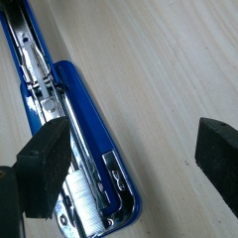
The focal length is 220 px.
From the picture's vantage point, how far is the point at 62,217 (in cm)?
13.7

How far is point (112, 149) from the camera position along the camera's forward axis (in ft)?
0.491

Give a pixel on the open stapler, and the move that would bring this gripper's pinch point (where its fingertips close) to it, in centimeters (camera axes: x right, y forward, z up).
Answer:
(88,149), offset (-2.7, 3.5, -1.4)

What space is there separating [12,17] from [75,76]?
0.215 feet

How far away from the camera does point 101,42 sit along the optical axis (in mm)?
187

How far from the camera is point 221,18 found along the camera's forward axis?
181 millimetres

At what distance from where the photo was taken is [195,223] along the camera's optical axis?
0.144m

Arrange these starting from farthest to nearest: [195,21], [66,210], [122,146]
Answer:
[195,21]
[122,146]
[66,210]

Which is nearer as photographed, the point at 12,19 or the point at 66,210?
the point at 66,210

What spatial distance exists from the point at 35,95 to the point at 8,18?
0.068 meters

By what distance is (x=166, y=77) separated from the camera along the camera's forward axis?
172mm

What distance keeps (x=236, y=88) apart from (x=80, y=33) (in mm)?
137

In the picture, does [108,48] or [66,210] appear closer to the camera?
[66,210]

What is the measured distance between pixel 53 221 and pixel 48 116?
0.076 meters

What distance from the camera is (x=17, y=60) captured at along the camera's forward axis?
0.508 feet

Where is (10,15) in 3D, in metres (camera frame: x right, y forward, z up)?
(-0.083, 0.163, 0.080)

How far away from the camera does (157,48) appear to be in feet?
0.590

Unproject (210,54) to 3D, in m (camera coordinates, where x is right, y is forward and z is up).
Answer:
(0.074, 0.174, 0.052)
